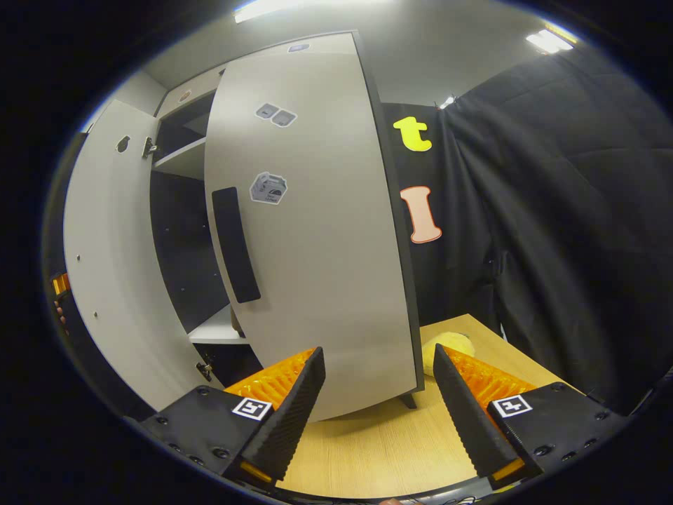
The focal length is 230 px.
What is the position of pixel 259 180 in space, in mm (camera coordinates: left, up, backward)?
(102, 102, -258)

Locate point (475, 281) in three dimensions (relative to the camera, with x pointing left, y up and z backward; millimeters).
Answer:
(-699, -169, -958)

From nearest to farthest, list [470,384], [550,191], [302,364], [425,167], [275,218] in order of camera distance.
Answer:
[470,384], [302,364], [275,218], [550,191], [425,167]

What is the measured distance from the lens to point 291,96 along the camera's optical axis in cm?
25.0

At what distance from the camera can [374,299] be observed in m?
0.313

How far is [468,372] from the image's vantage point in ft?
0.292

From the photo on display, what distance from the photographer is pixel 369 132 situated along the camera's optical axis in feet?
0.935

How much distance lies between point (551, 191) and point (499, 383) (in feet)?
2.884

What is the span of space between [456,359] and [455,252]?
106.2 centimetres

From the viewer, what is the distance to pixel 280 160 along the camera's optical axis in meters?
0.262

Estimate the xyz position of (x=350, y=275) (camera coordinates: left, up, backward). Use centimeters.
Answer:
(-1.8, -3.5, -30.1)

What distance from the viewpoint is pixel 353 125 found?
278 millimetres

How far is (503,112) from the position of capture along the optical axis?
1.942ft

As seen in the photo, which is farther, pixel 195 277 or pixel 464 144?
pixel 464 144

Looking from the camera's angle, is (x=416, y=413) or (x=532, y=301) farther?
(x=532, y=301)

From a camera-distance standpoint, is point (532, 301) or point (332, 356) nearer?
point (332, 356)

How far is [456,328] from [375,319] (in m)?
0.627

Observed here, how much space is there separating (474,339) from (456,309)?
0.446 meters

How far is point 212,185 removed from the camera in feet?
0.791

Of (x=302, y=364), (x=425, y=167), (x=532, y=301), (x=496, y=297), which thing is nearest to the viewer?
(x=302, y=364)

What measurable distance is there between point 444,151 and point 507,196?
19.44 inches

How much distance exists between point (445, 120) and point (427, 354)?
1.430 m

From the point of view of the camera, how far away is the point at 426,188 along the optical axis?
1013 millimetres
